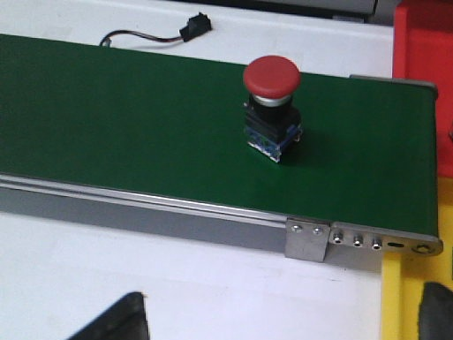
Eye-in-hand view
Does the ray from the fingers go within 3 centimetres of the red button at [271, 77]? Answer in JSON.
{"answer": false}
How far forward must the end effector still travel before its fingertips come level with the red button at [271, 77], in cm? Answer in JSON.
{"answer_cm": 21}
